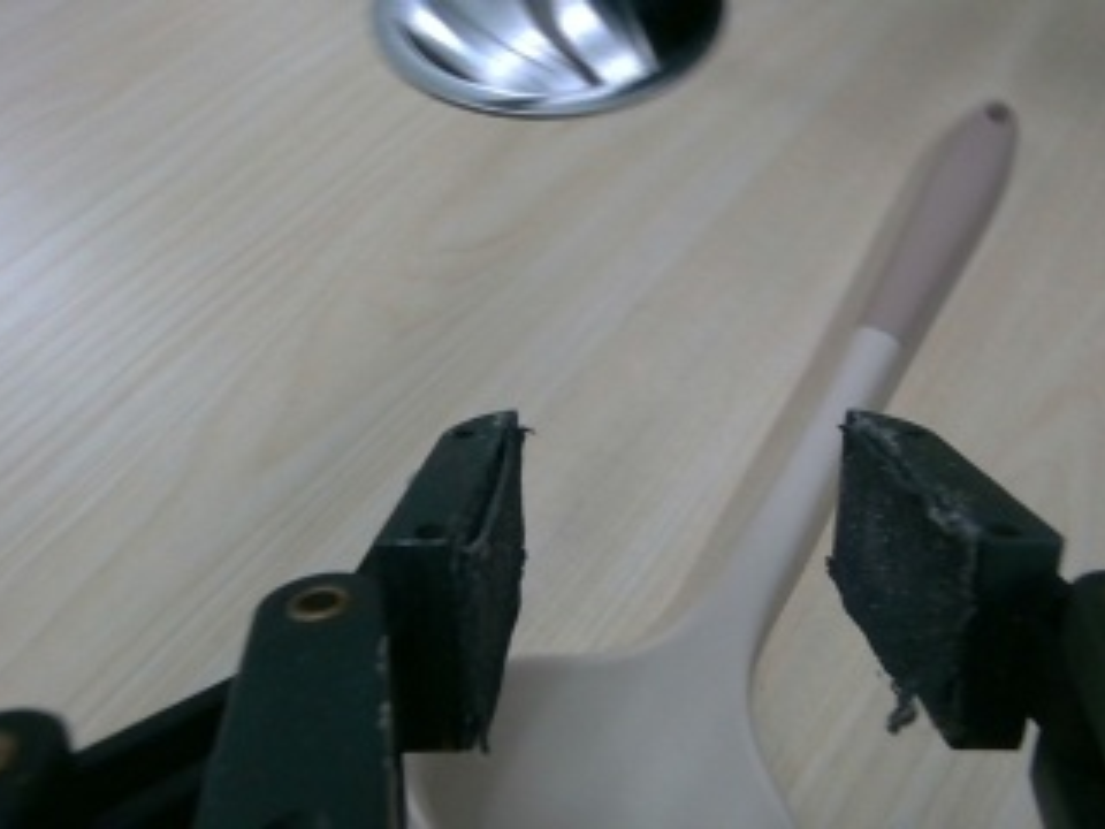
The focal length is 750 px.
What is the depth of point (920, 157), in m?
0.273
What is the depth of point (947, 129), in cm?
28.1
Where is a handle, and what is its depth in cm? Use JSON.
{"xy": [726, 626], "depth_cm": 18.8}
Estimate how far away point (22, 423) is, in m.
0.216
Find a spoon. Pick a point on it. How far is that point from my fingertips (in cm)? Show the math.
Where the fingertips would meet: at (685, 464), depth ≈ 11.4 cm
Spoon: at (533, 60), depth ≈ 28.9 cm
Forward = object depth - fingertip depth = 28.9 - 11.4 = 17.5 cm
Right of the fingertips ≈ -4.4 cm
Down from the fingertips ≈ -14.5 cm
Distance = √(forward² + right² + down²) = √(17.5² + (-4.4)² + (-14.5)²) = 23.1 cm
